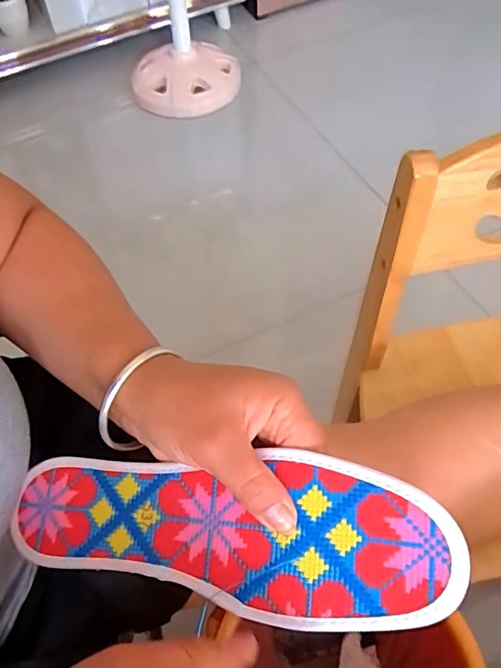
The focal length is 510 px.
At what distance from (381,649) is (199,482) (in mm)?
458

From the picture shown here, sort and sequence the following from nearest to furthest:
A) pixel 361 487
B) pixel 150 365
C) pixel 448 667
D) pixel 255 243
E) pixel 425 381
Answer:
pixel 361 487 < pixel 150 365 < pixel 448 667 < pixel 425 381 < pixel 255 243

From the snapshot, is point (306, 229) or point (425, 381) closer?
point (425, 381)

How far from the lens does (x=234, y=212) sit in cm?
159.3

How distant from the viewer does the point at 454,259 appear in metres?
0.51

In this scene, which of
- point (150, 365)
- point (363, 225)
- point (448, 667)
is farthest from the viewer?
point (363, 225)

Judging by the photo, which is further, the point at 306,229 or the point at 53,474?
the point at 306,229

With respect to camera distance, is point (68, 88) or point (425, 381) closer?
point (425, 381)

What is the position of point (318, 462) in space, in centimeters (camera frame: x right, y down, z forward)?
(3.3, 6.4, 24.7)

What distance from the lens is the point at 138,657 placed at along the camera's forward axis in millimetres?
187

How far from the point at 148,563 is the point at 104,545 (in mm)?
30

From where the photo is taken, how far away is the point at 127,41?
1447mm

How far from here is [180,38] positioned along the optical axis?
1.42 meters

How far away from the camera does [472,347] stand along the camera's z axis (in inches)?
23.77

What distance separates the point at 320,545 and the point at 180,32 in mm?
1457

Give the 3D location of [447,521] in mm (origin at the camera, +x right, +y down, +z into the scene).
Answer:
(86, 82, 214)

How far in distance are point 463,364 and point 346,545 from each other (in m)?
0.42

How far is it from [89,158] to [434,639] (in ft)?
5.05

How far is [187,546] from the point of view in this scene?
257 millimetres

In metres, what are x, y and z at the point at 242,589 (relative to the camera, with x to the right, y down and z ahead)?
(-0.004, 0.129, 0.239)

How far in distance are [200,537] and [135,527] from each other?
4.0 centimetres

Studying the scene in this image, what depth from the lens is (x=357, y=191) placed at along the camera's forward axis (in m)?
1.37

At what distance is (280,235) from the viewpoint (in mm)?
1564
